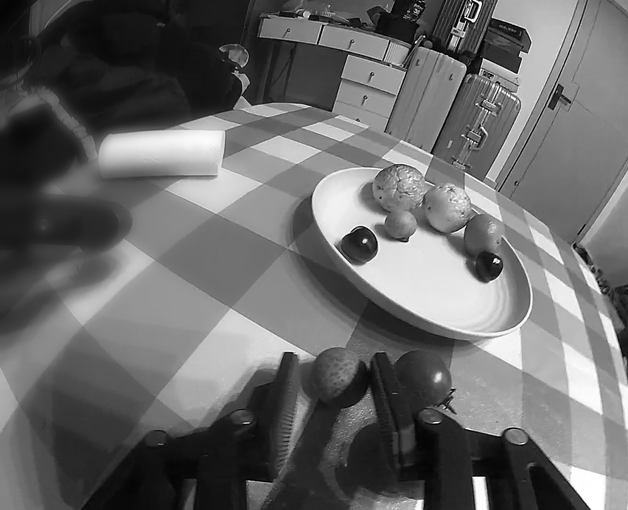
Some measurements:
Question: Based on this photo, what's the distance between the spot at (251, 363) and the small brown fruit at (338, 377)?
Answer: 1.8 in

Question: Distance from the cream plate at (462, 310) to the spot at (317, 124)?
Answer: 14.7 in

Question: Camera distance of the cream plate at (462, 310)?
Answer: 7.4 in

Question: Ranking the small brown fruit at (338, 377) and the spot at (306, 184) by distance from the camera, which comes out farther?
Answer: the spot at (306, 184)

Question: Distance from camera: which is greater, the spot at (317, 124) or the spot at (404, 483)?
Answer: the spot at (317, 124)

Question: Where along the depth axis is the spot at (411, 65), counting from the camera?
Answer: 50.2 in

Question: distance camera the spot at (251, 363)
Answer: 5.2 in

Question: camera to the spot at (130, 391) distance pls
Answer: 4.2 in

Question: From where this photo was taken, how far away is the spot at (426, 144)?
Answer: 59.0 in

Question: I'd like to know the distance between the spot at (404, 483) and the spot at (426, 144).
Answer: 67.0 in

